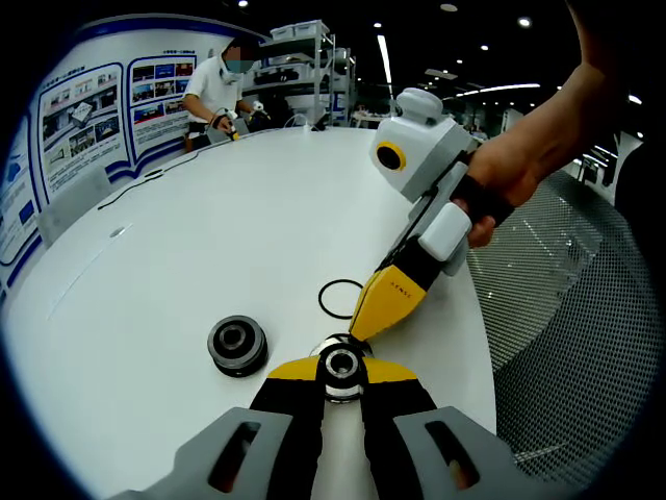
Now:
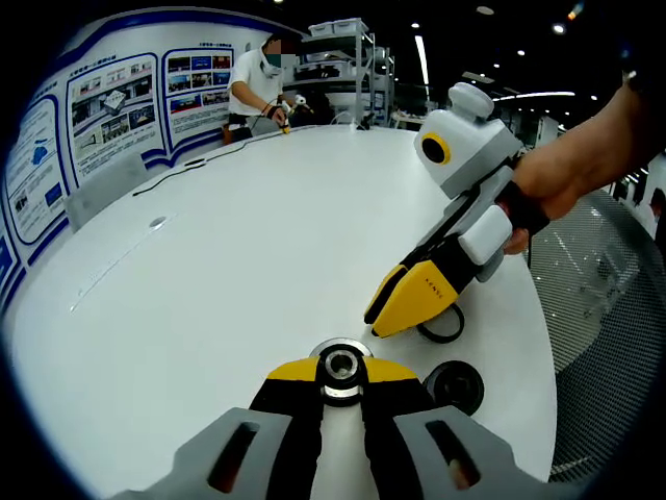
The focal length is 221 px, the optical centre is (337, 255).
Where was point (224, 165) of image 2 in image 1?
[182, 174]
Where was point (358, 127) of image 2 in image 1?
[313, 129]
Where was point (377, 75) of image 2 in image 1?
[337, 76]
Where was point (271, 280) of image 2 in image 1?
[198, 273]
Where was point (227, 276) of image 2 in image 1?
[165, 273]
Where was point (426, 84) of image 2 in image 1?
[389, 83]
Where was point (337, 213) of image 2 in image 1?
[266, 210]
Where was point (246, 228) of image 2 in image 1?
[186, 231]
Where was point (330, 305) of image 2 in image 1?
[241, 291]
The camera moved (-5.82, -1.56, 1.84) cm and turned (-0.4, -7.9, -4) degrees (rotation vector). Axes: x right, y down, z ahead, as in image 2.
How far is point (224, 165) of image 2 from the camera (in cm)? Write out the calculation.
Match in image 1: (182, 174)
Lens distortion: too large to triangulate
Depth ~ 59.7 cm
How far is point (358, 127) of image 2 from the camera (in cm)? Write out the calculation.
Match in image 1: (313, 129)
Lens distortion: too large to triangulate
Depth ~ 119.0 cm
